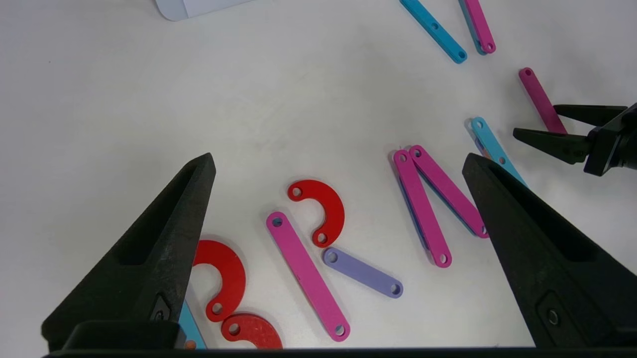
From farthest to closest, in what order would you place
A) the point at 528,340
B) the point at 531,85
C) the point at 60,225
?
1. the point at 531,85
2. the point at 528,340
3. the point at 60,225

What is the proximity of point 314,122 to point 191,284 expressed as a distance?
0.641 feet

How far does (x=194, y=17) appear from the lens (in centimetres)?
33.9

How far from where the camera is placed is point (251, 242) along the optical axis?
0.29 meters

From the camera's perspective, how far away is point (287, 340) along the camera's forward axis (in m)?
0.28

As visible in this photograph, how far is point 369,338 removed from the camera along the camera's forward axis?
299 millimetres

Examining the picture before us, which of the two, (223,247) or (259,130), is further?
(259,130)

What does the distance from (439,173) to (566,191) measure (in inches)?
7.44

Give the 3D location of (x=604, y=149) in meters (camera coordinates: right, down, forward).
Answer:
(0.286, -0.026, 0.314)

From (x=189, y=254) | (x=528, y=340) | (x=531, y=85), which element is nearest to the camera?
(x=189, y=254)

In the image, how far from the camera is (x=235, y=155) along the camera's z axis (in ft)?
1.02

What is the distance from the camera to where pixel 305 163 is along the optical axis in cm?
32.7

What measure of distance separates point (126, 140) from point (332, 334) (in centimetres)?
25.5

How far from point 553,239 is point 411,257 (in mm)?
256

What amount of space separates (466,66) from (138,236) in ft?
1.44

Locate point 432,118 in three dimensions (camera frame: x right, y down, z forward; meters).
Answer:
(0.138, -0.069, 0.379)

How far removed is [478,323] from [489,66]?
1.045 feet

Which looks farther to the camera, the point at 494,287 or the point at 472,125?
the point at 472,125

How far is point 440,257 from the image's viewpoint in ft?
1.09

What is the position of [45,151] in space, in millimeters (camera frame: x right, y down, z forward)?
(-232, -21, 274)

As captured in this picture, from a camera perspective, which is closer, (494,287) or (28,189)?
(28,189)

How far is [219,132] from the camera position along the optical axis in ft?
1.03

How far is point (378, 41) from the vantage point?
0.39m
